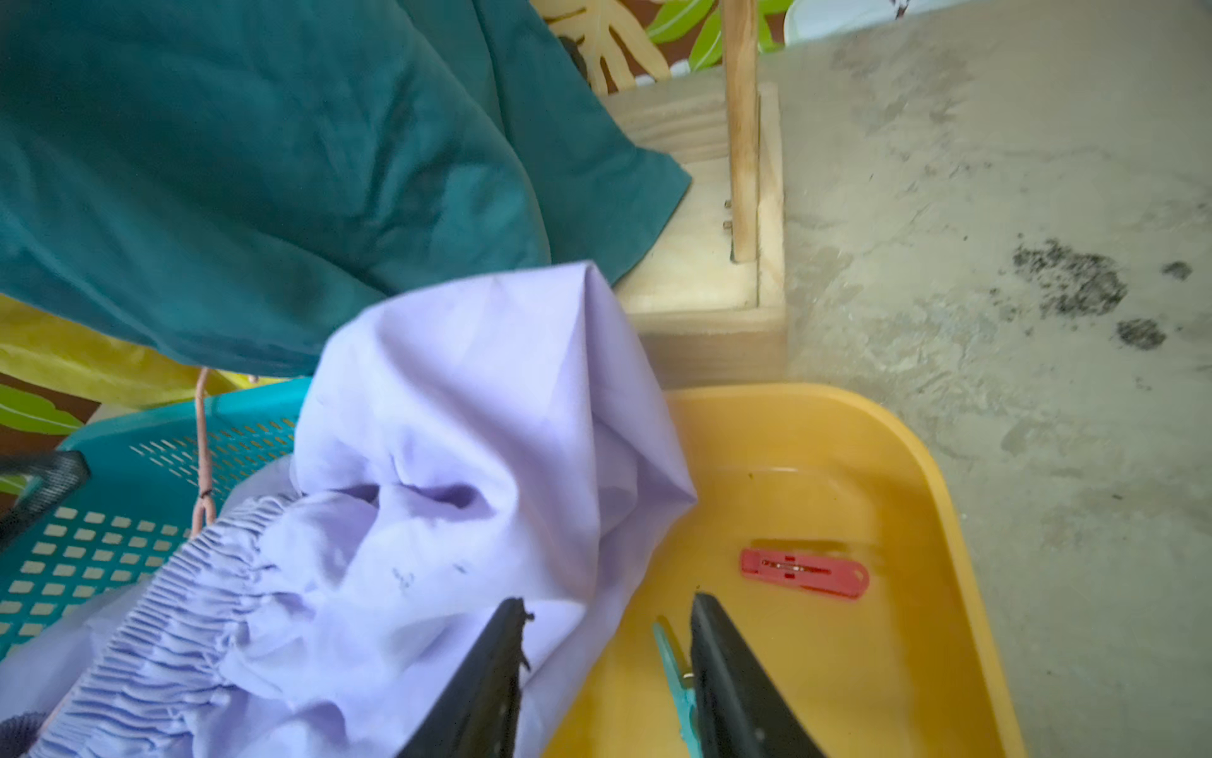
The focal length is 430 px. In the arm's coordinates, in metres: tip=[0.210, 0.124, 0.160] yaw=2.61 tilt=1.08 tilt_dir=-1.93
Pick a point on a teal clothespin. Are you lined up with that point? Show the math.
Teal clothespin: at (672, 671)
Spot straight below the gripper: (694, 657)
Gap right in the image ≈ -0.010 m
Gap up in the image ≈ -0.006 m
Image right, in the arm's axes = (cos(yaw), sin(yaw)) = (cos(2.61), sin(2.61)) = (-0.862, 0.507)
Image up, in the arm's axes = (-sin(yaw), cos(yaw)) = (-0.507, -0.862)
Move = gap right * image right + gap up * image up = -0.010 * (-0.862, 0.507) + (-0.006) * (-0.507, -0.862) = (0.012, 0.000) m
New position = tip + move = (0.210, 0.124) + (0.012, 0.000) = (0.222, 0.124) m
Length of the move = sqrt(0.012^2 + 0.000^2) = 0.012 m
Lined up (within 0.02 m)? 0.012 < 0.02, so yes
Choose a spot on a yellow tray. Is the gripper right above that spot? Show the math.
Yellow tray: at (917, 460)
Spot straight below the gripper: (694, 657)
Gap right in the image ≈ 0.103 m
Gap up in the image ≈ 0.059 m
Image right, in the arm's axes = (cos(yaw), sin(yaw)) = (cos(2.61), sin(2.61)) = (-0.862, 0.507)
Image up, in the arm's axes = (-sin(yaw), cos(yaw)) = (-0.507, -0.862)
Move = gap right * image right + gap up * image up = 0.103 * (-0.862, 0.507) + 0.059 * (-0.507, -0.862) = (-0.119, 0.001) m
New position = tip + move = (0.210, 0.124) + (-0.119, 0.001) = (0.091, 0.125) m
Length of the move = sqrt((-0.119)^2 + 0.001^2) = 0.119 m
Lined up (within 0.02 m)? 0.119 >= 0.02, so no
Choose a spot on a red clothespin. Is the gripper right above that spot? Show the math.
Red clothespin: at (804, 573)
Spot straight below the gripper: (694, 657)
Gap right in the image ≈ 0.058 m
Gap up in the image ≈ 0.032 m
Image right, in the arm's axes = (cos(yaw), sin(yaw)) = (cos(2.61), sin(2.61)) = (-0.862, 0.507)
Image up, in the arm's axes = (-sin(yaw), cos(yaw)) = (-0.507, -0.862)
Move = gap right * image right + gap up * image up = 0.058 * (-0.862, 0.507) + 0.032 * (-0.507, -0.862) = (-0.066, 0.002) m
New position = tip + move = (0.210, 0.124) + (-0.066, 0.002) = (0.144, 0.126) m
Length of the move = sqrt((-0.066)^2 + 0.002^2) = 0.066 m
Lined up (within 0.02 m)? 0.066 >= 0.02, so no
